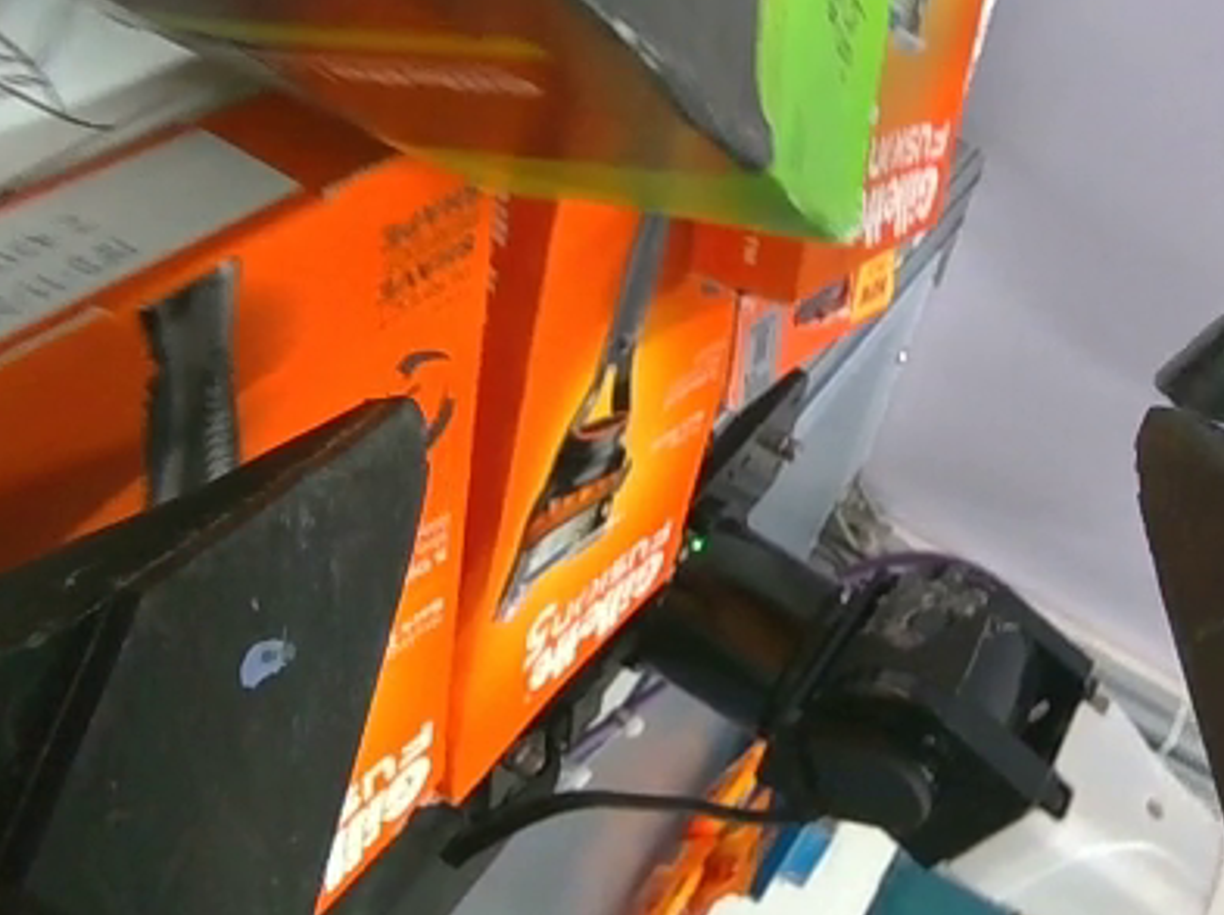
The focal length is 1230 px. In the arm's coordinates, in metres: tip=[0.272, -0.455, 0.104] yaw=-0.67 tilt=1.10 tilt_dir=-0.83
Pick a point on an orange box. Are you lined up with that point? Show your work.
Orange box: at (76, 353)
Going straight down, the gripper lands at: (389, 243)
Gap right in the picture ≈ -0.037 m
Gap up in the picture ≈ 0.027 m (measured parallel to the ground, though from here the point appears below the landing spot)
Picture right, in the arm's axes = (cos(yaw), sin(yaw)) = (cos(-0.67), sin(-0.67)) = (0.784, -0.621)
Picture up, in the arm's axes = (-sin(yaw), cos(yaw)) = (0.621, 0.784)
Move = gap right × picture right + gap up × picture up = -0.037 × (0.784, -0.621) + 0.027 × (0.621, 0.784) = (-0.012, 0.044) m
Goal = tip + move = (0.272, -0.455) + (-0.012, 0.044) = (0.260, -0.411) m
Distance to move = √((-0.012)² + 0.044²) = 0.046 m
Lined up (within 0.02 m)? 0.046 ≥ 0.02, so no
